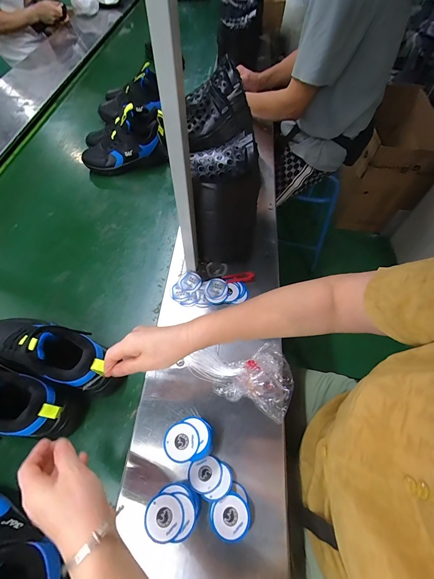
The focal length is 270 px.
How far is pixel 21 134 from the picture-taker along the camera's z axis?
0.85 m

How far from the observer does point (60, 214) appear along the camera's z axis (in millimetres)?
692

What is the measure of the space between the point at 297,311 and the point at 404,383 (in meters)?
0.14

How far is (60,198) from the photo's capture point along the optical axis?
0.72 m

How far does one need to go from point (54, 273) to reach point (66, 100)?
0.81m

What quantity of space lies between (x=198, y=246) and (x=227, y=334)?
0.26 m

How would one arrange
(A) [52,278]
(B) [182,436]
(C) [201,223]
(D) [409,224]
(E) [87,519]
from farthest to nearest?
(D) [409,224] > (A) [52,278] > (C) [201,223] > (B) [182,436] > (E) [87,519]

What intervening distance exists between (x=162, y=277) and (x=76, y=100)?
0.88 metres

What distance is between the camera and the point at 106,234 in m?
0.67

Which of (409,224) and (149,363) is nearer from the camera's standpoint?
(149,363)

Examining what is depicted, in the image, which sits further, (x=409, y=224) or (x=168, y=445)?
(x=409, y=224)

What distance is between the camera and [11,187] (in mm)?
736

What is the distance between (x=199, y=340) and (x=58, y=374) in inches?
9.62

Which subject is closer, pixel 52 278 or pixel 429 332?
pixel 429 332

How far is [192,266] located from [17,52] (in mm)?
1766

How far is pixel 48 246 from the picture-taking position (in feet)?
2.12

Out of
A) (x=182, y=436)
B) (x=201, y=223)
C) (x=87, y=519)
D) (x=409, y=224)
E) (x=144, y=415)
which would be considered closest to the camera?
(x=87, y=519)

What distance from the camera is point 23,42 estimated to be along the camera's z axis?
1.40m

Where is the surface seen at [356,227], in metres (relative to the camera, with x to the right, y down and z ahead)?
(0.867, -0.383, 1.661)

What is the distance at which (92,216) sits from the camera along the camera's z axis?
2.258 ft

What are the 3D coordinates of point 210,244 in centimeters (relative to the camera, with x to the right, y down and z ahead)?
(-1.3, -9.6, 57.4)

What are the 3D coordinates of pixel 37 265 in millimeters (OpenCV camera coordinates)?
(-417, -56, 623)

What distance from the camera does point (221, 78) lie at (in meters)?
0.57
